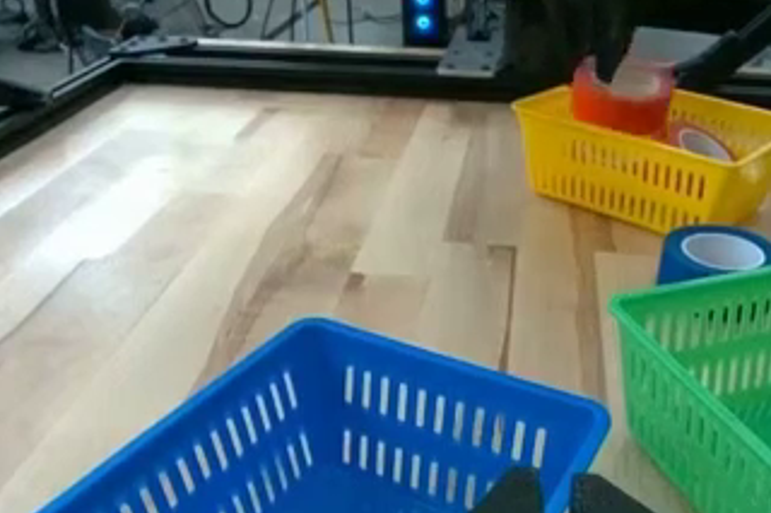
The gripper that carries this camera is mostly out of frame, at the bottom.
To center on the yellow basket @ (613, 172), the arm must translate right.
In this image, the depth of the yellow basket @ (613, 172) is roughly 0.49 m.
